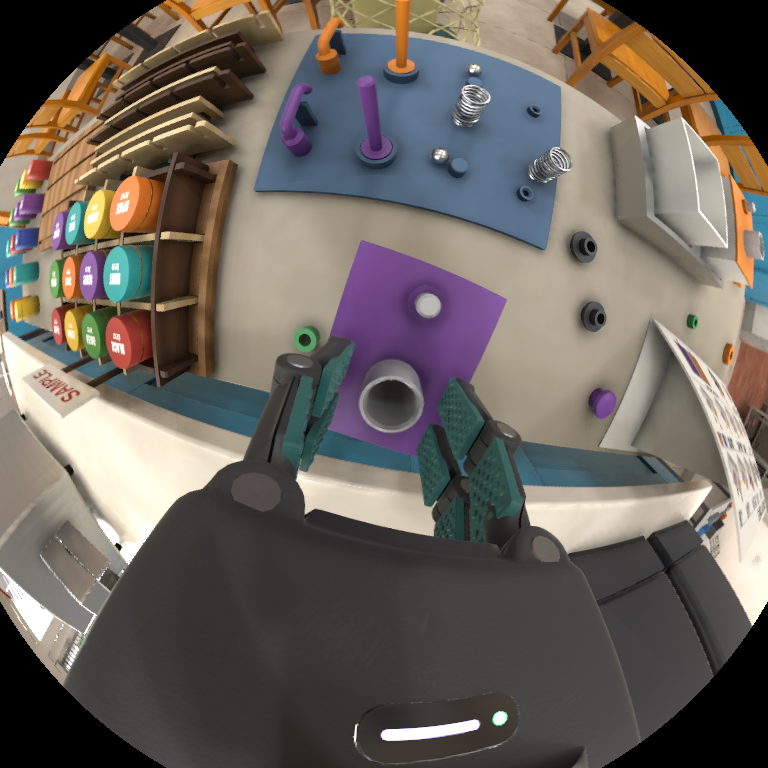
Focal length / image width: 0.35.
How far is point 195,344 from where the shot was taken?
227 mm

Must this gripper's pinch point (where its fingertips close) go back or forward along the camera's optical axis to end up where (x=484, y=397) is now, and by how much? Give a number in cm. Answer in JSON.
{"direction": "forward", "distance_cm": 13.3}

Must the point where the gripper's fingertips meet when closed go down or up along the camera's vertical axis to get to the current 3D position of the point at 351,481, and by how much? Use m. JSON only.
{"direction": "down", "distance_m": 0.057}

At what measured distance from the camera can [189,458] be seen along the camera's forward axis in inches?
7.28

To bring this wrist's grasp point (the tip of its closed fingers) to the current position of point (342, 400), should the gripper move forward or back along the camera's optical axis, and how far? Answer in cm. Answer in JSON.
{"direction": "forward", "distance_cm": 3.7}

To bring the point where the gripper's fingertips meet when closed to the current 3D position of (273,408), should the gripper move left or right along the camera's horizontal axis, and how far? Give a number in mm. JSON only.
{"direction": "left", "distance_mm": 30}

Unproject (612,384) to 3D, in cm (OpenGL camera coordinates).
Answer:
(28.9, -0.1, -24.9)

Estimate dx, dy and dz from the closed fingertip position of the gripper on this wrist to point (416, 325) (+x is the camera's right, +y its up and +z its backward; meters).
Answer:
(0.017, 0.048, -0.018)

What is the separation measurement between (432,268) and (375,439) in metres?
0.113

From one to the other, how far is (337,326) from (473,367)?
84 millimetres

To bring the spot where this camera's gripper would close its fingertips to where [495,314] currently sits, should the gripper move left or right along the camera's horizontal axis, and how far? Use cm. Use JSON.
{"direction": "right", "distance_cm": 6.3}

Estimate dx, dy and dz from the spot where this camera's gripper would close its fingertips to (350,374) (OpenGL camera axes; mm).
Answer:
(-22, 21, -30)

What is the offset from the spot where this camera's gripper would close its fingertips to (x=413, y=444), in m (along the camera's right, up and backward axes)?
(0.018, -0.026, -0.048)

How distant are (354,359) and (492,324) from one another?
0.274 feet

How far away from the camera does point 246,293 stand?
22.8cm

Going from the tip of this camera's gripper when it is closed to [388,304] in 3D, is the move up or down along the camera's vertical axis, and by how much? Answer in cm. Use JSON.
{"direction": "up", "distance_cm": 5.9}

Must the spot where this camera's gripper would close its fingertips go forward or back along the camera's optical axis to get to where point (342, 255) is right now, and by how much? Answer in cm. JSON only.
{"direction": "forward", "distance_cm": 8.6}

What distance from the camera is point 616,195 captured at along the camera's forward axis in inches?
6.27

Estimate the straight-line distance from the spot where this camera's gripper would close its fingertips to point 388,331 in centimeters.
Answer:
4.9

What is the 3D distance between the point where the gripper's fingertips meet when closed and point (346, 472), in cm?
9.0
